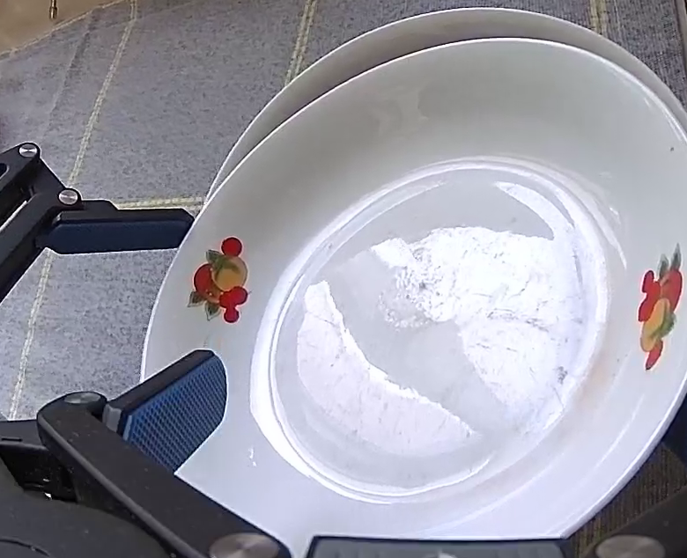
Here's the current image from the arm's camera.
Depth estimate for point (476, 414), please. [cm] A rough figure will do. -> 17 cm.
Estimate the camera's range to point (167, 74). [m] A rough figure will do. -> 0.35 m.
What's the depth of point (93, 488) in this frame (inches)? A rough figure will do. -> 3 in.
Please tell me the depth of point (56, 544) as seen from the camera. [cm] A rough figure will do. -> 6 cm.
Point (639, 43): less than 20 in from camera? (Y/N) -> Y.
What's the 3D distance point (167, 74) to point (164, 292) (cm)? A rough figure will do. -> 19 cm.
